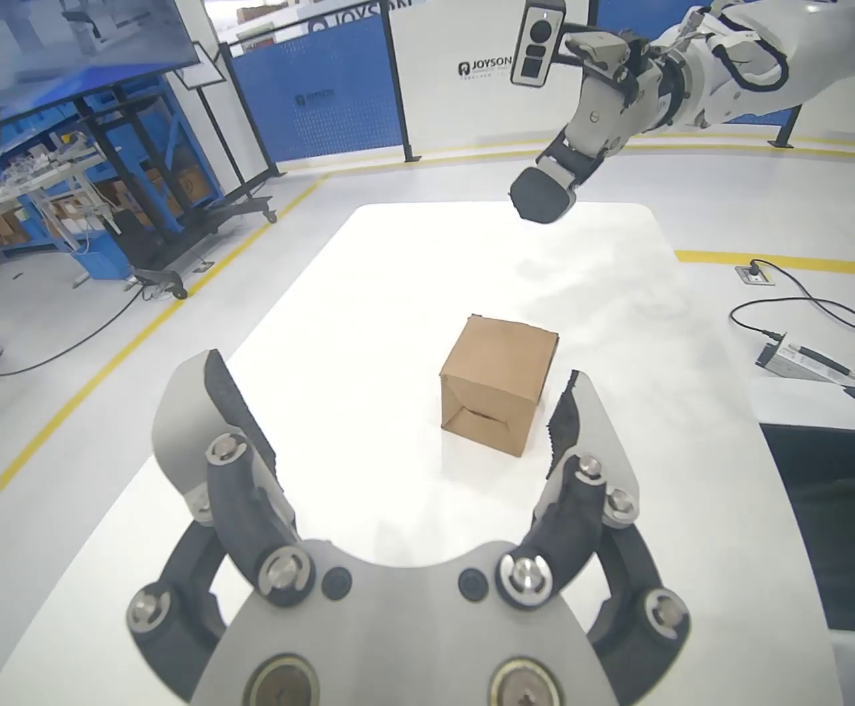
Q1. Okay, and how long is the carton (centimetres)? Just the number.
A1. 11.3

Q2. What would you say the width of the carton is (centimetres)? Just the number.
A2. 7.7

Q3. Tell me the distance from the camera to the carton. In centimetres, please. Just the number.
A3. 24.5

